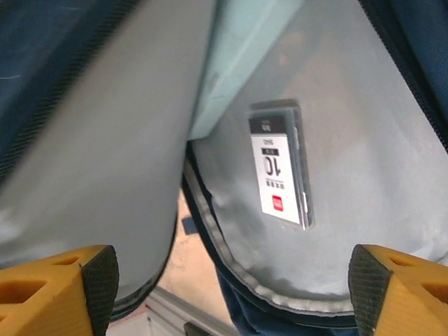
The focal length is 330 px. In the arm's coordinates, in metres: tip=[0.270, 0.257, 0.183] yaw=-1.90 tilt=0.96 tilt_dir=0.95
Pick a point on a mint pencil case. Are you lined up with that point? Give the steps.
Mint pencil case: pixel (246, 33)
Spot straight below the gripper: (428, 182)
Offset right in the picture ~ -0.101 m
Offset up in the picture ~ 0.076 m
Picture right, in the arm's axes = (cos(yaw), sin(yaw)) = (cos(-1.90), sin(-1.90)) = (-0.323, -0.946)
Picture up, in the arm's axes = (-sin(yaw), cos(yaw)) = (0.946, -0.323)
Move = offset right * picture right + offset up * picture up = -0.101 * (-0.323, -0.946) + 0.076 * (0.946, -0.323) = (0.105, 0.071) m
New position = tip + move = (0.270, 0.257) + (0.105, 0.071) = (0.375, 0.328) m
Length of the move = sqrt(0.105**2 + 0.071**2) = 0.127 m
Lined up (within 0.02 m)? 0.127 >= 0.02, so no
